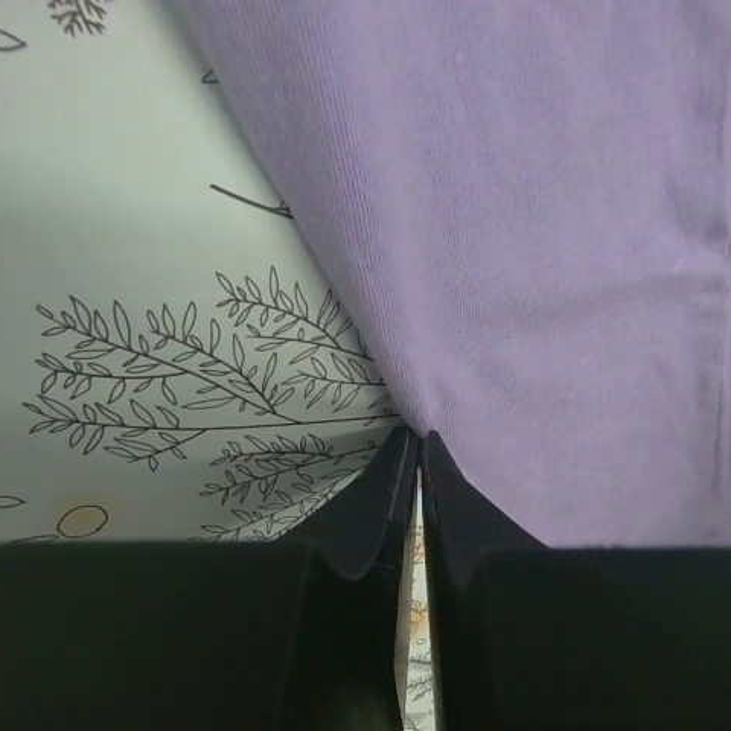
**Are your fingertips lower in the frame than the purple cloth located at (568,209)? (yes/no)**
yes

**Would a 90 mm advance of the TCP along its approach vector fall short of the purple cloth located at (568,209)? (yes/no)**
no

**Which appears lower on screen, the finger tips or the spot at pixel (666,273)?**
the finger tips

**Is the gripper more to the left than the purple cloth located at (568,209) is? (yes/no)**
yes

